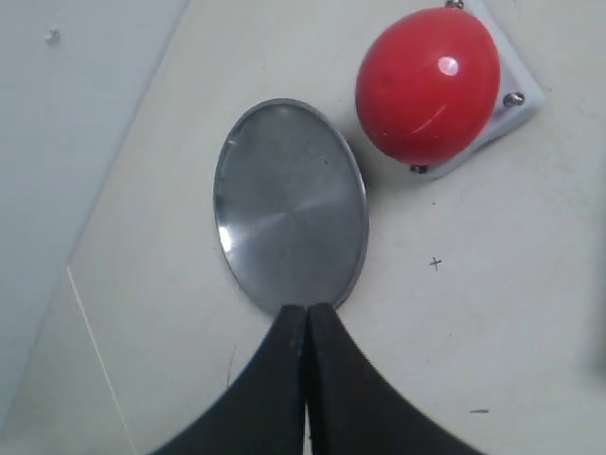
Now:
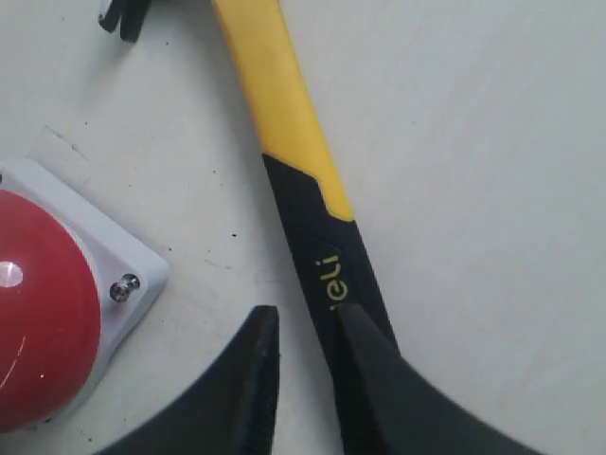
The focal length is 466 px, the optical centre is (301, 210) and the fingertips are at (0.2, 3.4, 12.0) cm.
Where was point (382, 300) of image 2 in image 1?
out of view
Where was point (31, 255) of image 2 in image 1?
[467, 59]
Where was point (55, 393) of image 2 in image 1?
[438, 151]
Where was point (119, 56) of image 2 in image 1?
out of view
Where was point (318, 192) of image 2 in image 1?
out of view
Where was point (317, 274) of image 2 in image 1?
out of view
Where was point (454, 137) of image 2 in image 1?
out of view
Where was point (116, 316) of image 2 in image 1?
[499, 118]
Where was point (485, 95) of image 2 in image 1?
out of view
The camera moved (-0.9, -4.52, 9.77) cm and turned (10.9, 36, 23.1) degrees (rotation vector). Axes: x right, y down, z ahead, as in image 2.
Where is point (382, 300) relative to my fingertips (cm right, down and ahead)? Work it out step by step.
Same point in image 1: out of view, so can't triangulate
Depth: about 18.4 cm
Right of the camera = (x - centre x) * depth / focal length = (382 - 301) * 18.4 / 466 = 3.2 cm
Down from the camera = (y - centre y) * depth / focal length = (300 - 210) * 18.4 / 466 = 3.6 cm
Offset = (right, down, depth) - fingertips = (3.2, 3.6, 18.4) - (0.2, 3.4, 12.0) = (3.0, 0.2, 6.4) cm
Would closing now pinch that exact spot? no
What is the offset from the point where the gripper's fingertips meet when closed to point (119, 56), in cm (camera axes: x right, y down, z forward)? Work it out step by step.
Same point in image 1: out of view, so can't triangulate
Depth: about 20.7 cm
Right of the camera = (x - centre x) * depth / focal length = (119 - 301) * 20.7 / 466 = -8.1 cm
Down from the camera = (y - centre y) * depth / focal length = (56 - 210) * 20.7 / 466 = -6.8 cm
Offset = (right, down, depth) - fingertips = (-8.1, -6.8, 20.7) - (0.2, 3.4, 12.0) = (-8.3, -10.2, 8.7) cm
Would closing now pinch that exact spot? no
